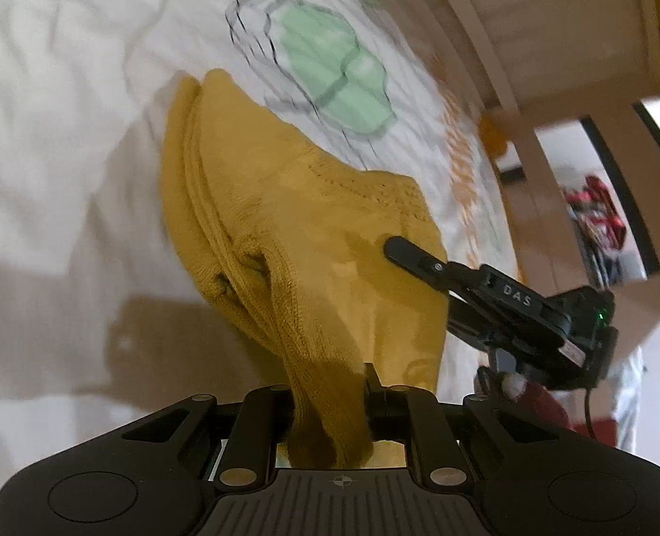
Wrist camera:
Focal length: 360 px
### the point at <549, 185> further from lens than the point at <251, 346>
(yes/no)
yes

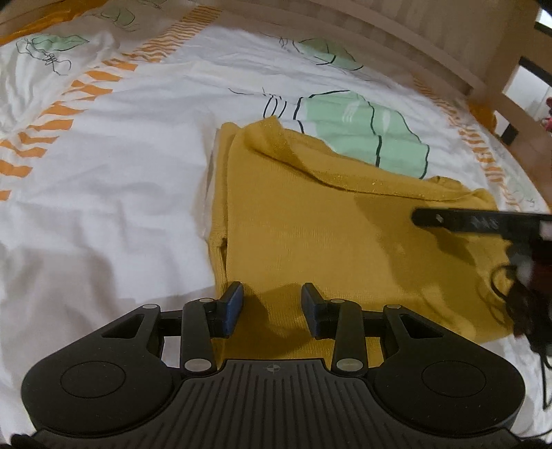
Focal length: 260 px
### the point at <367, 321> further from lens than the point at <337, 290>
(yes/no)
no

